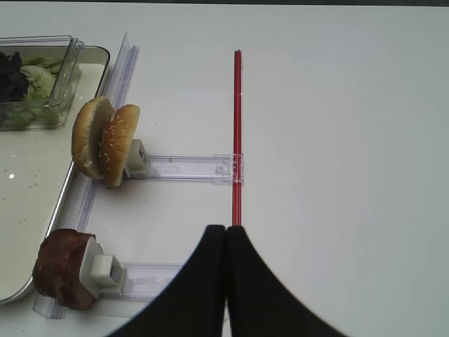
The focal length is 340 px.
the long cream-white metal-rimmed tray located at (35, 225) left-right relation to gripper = Left
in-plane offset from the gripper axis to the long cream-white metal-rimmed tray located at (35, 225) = Left 7.9in; down 5.0in
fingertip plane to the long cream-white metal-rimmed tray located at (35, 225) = 8.5in
